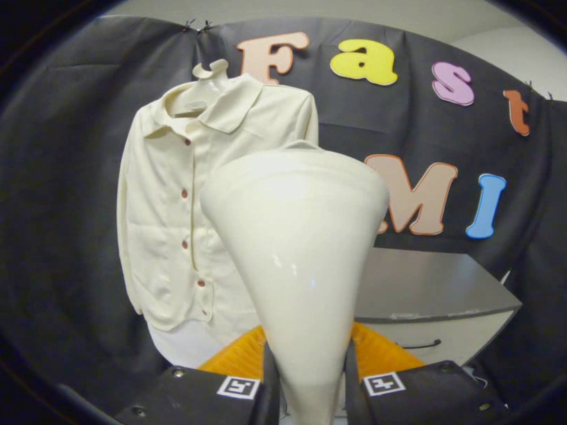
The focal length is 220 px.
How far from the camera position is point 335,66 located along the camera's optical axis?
604 mm

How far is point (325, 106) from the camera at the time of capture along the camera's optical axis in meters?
0.649

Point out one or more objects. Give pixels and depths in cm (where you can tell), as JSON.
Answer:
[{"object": "cream garment steamer", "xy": [298, 260]}, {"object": "dark handle", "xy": [419, 345], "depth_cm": 28.3}, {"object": "cream button-up shirt", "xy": [183, 204], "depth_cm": 33.3}, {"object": "hanger", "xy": [214, 73]}, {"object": "grey tabletop", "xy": [433, 284], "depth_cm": 36.0}]

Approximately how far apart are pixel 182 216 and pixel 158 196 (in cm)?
6.5

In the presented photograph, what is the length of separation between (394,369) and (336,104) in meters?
0.765

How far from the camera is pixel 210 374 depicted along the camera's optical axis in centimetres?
6.6

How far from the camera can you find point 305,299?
9.2 cm

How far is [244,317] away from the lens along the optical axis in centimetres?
33.5

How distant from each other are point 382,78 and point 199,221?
2.483 feet

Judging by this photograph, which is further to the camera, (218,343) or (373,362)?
(218,343)

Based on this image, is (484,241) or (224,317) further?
(484,241)

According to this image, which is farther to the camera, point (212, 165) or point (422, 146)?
point (422, 146)

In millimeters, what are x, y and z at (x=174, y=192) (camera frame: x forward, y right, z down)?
(332, -179, -39)

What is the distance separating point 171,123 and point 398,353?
1.347 ft

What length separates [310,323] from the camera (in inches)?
3.53

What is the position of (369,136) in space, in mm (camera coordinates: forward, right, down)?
(647, 269, -285)

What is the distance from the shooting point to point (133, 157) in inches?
13.14

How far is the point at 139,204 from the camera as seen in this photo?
1.155ft
